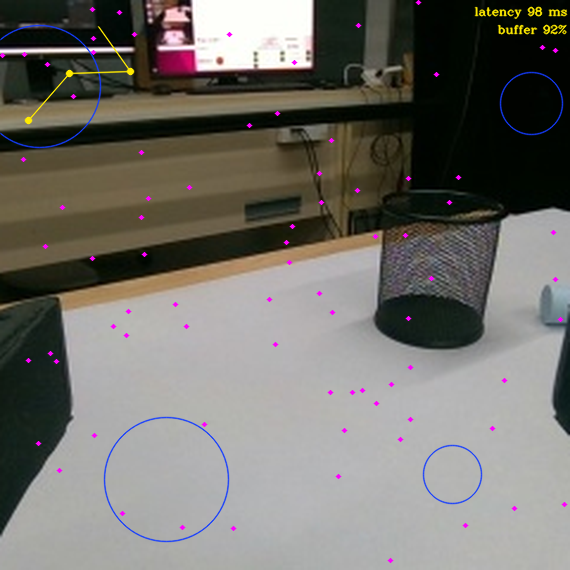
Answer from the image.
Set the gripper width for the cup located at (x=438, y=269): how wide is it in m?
0.077
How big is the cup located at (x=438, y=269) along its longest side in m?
0.125
